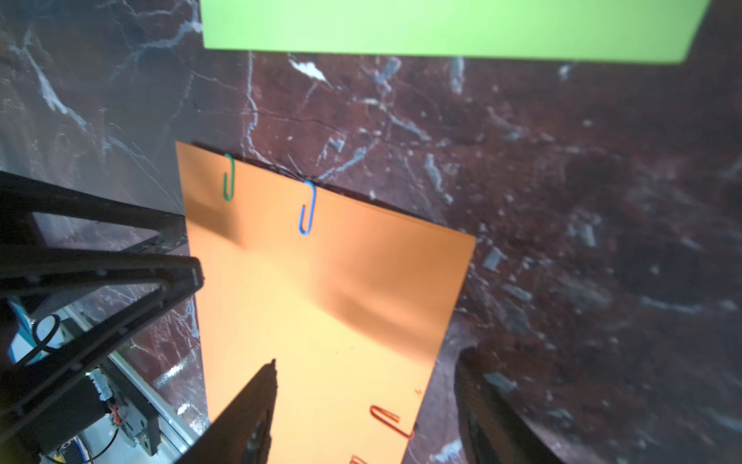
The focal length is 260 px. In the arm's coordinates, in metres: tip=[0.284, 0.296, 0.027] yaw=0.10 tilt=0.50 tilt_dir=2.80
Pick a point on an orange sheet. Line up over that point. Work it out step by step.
Orange sheet: at (338, 302)
Where the gripper would land: (383, 348)
Offset right in the picture ≈ -0.021 m
Offset up in the picture ≈ 0.015 m
Picture right, in the arm's axes = (cos(yaw), sin(yaw)) = (cos(0.10), sin(0.10)) = (0.995, 0.100)
Picture up, in the arm's axes = (-sin(yaw), cos(yaw)) = (-0.100, 0.995)
Move = offset right × picture right + offset up × picture up = -0.021 × (0.995, 0.100) + 0.015 × (-0.100, 0.995) = (-0.022, 0.013) m
Goal = tip + move = (0.284, 0.296) + (-0.022, 0.013) = (0.262, 0.309) m
Length of the move = √((-0.022)² + 0.013²) = 0.026 m
Lined up before the move (within 0.02 m)? 0.026 ≥ 0.02, so no
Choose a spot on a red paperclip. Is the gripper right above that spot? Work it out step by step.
Red paperclip: at (375, 410)
Where the gripper would land: (383, 348)
Offset right in the picture ≈ -0.003 m
Offset up in the picture ≈ -0.034 m
Picture right, in the arm's axes = (cos(yaw), sin(yaw)) = (cos(0.10), sin(0.10)) = (0.995, 0.100)
Picture up, in the arm's axes = (-sin(yaw), cos(yaw)) = (-0.100, 0.995)
Move = offset right × picture right + offset up × picture up = -0.003 × (0.995, 0.100) + (-0.034) × (-0.100, 0.995) = (0.000, -0.034) m
Goal = tip + move = (0.284, 0.296) + (0.000, -0.034) = (0.284, 0.262) m
Length of the move = √(0.000² + (-0.034)²) = 0.034 m
Lined up (within 0.02 m)? 0.034 ≥ 0.02, so no
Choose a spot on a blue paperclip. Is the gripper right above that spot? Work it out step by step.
Blue paperclip: at (305, 232)
Where the gripper would land: (383, 348)
Offset right in the picture ≈ -0.037 m
Offset up in the picture ≈ 0.043 m
Picture right, in the arm's axes = (cos(yaw), sin(yaw)) = (cos(0.10), sin(0.10)) = (0.995, 0.100)
Picture up, in the arm's axes = (-sin(yaw), cos(yaw)) = (-0.100, 0.995)
Move = offset right × picture right + offset up × picture up = -0.037 × (0.995, 0.100) + 0.043 × (-0.100, 0.995) = (-0.041, 0.039) m
Goal = tip + move = (0.284, 0.296) + (-0.041, 0.039) = (0.243, 0.335) m
Length of the move = √((-0.041)² + 0.039²) = 0.057 m
Lined up (within 0.02 m)? 0.057 ≥ 0.02, so no
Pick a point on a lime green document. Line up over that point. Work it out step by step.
Lime green document: at (640, 31)
Where the gripper would land: (383, 348)
Offset right in the picture ≈ 0.059 m
Offset up in the picture ≈ 0.098 m
Picture right, in the arm's axes = (cos(yaw), sin(yaw)) = (cos(0.10), sin(0.10)) = (0.995, 0.100)
Picture up, in the arm's axes = (-sin(yaw), cos(yaw)) = (-0.100, 0.995)
Move = offset right × picture right + offset up × picture up = 0.059 × (0.995, 0.100) + 0.098 × (-0.100, 0.995) = (0.049, 0.103) m
Goal = tip + move = (0.284, 0.296) + (0.049, 0.103) = (0.333, 0.399) m
Length of the move = √(0.049² + 0.103²) = 0.114 m
Lined up before the move (within 0.02 m)? 0.114 ≥ 0.02, so no
